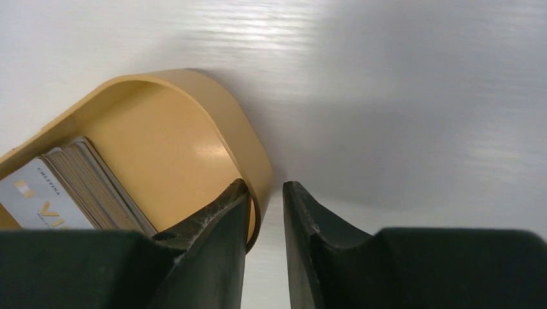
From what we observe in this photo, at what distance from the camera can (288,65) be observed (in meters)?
0.140

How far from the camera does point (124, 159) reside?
176 millimetres

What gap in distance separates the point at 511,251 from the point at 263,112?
0.418ft

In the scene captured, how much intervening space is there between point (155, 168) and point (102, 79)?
0.061 metres

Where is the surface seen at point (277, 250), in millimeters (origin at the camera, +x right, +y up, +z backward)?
(4, -65, -184)

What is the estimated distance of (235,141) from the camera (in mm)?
129

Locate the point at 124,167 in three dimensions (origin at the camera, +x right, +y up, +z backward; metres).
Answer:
(-0.094, -0.009, -0.178)

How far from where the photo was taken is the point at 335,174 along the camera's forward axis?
15.6cm

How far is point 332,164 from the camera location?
15.4 cm

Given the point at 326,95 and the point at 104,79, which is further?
the point at 104,79

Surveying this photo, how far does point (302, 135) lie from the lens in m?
0.151

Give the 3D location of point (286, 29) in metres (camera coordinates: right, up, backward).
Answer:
(0.007, 0.060, -0.134)

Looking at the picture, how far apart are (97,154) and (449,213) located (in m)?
0.211

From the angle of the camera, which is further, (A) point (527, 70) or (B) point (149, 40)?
(B) point (149, 40)

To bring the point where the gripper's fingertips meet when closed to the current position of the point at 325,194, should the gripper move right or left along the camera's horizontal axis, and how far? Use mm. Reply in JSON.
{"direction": "right", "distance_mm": 34}

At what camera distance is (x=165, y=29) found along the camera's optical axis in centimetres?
14.5

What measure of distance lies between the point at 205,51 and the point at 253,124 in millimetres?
46

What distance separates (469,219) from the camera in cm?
14.9

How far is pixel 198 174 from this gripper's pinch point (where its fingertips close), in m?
0.047

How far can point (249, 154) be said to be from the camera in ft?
0.445

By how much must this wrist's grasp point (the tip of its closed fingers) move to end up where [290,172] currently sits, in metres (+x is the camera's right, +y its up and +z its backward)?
(0.014, 0.007, -0.011)

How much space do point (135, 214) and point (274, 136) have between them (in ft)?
0.362

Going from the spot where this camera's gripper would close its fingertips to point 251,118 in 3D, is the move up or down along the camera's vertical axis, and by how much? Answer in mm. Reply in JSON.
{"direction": "up", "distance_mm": 38}

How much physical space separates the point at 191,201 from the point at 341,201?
94 millimetres
